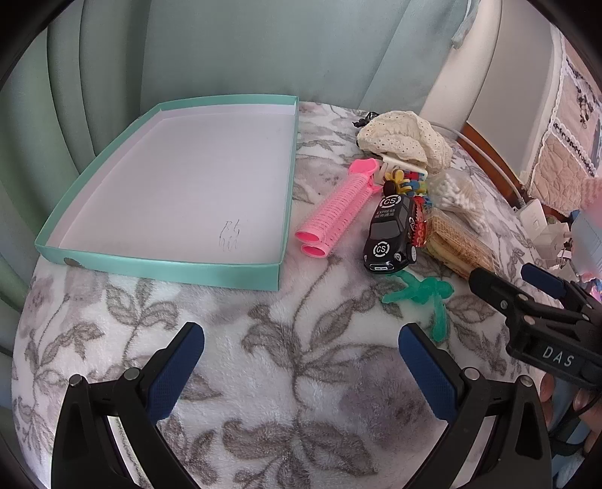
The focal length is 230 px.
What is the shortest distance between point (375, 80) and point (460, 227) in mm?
308

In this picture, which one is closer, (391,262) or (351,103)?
(391,262)

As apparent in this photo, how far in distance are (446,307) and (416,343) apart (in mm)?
78

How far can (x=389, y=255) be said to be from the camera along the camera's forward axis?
0.439 ft

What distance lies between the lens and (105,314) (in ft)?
0.369

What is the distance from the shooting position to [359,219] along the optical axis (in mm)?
181

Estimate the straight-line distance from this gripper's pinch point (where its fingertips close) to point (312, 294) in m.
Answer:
0.018

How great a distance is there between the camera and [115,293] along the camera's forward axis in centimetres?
12.2

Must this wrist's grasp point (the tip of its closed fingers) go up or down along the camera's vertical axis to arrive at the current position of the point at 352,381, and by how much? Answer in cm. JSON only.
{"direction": "down", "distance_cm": 3.2}

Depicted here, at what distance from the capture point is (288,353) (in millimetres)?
118

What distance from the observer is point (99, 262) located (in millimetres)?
111

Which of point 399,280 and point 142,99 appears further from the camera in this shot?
point 142,99

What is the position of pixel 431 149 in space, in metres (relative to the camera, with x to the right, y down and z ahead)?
(0.140, -0.115, 0.195)

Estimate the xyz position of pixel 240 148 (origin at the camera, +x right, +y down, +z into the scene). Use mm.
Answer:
(-64, -120, 225)

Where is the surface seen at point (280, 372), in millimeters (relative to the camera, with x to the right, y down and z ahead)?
(-10, 60, 111)

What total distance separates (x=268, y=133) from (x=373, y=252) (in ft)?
0.657

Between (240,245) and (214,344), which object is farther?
(240,245)

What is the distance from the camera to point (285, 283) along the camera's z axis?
0.143 metres

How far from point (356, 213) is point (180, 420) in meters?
0.176

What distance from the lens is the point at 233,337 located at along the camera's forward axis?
120 mm

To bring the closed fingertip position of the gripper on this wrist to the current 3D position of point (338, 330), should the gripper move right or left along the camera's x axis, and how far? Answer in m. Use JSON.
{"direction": "right", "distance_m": 0.023}

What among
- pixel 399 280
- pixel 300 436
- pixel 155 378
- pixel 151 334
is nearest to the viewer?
pixel 155 378

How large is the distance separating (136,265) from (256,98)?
0.954 ft

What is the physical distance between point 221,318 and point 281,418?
65 millimetres

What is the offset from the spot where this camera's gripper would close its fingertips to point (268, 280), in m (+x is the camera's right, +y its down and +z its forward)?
(-0.016, -0.023, -0.008)

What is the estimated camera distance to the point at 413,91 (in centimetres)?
29.7

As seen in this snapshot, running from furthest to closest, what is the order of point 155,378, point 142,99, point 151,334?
point 142,99, point 151,334, point 155,378
